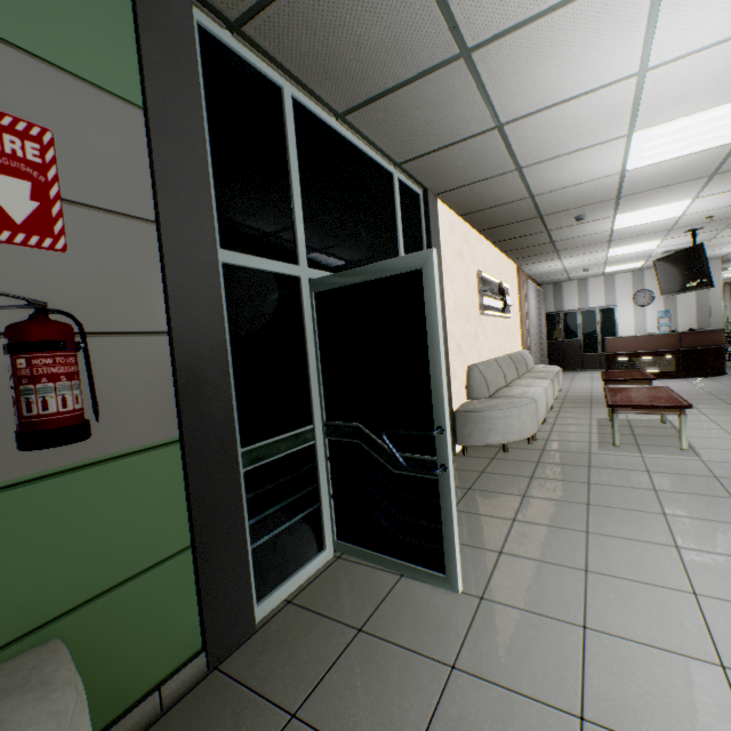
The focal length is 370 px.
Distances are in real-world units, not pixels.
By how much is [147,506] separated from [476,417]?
12.4ft

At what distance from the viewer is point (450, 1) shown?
1.98m

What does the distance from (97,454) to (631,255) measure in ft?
38.6

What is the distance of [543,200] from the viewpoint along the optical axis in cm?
505

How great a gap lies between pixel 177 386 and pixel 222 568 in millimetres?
939

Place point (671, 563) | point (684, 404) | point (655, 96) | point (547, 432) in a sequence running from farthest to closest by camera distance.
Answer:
point (547, 432) > point (684, 404) > point (655, 96) > point (671, 563)

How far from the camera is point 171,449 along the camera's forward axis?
1.67m

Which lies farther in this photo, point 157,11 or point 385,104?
point 385,104

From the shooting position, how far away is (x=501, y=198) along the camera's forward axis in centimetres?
484

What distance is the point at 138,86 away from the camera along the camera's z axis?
1.62m

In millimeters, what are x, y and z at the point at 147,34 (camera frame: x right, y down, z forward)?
(-976, -1483, 1640)

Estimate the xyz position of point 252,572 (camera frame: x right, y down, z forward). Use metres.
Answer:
(-0.62, 1.15, 2.02)

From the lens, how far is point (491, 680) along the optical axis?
157 centimetres

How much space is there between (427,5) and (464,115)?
1117 mm

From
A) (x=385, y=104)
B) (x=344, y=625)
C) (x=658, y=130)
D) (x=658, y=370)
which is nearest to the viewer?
(x=344, y=625)

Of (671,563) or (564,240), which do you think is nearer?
(671,563)

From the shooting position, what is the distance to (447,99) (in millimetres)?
2779

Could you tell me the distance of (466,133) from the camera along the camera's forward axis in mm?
3246

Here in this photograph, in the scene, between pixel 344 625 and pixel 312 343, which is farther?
pixel 312 343

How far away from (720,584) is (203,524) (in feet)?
9.12

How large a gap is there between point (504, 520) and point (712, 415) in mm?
4980

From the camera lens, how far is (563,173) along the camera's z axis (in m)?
4.23

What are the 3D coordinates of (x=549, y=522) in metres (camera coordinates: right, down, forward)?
(1.43, 1.22, 2.83)
